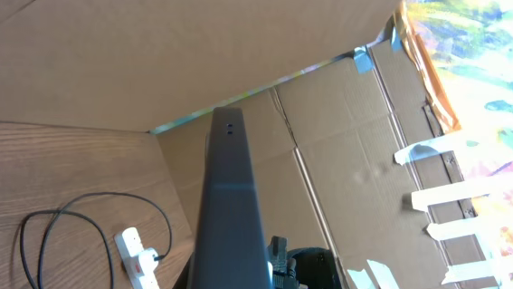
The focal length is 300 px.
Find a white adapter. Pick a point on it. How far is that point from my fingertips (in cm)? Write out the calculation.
Where the fingertips would meet: pixel (225, 266), depth ≈ 9.5 cm
White adapter: pixel (140, 264), depth ≈ 62.4 cm
Ahead = object depth - fingertip depth = 62.4 - 9.5 = 52.9 cm
Right of the fingertips ≈ -18.7 cm
Down from the fingertips ≈ 18.4 cm
Distance = √(ahead² + right² + down²) = √(52.9² + (-18.7)² + 18.4²) = 59.0 cm
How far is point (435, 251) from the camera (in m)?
0.88
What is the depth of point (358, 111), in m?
0.91
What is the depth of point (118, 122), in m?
0.76
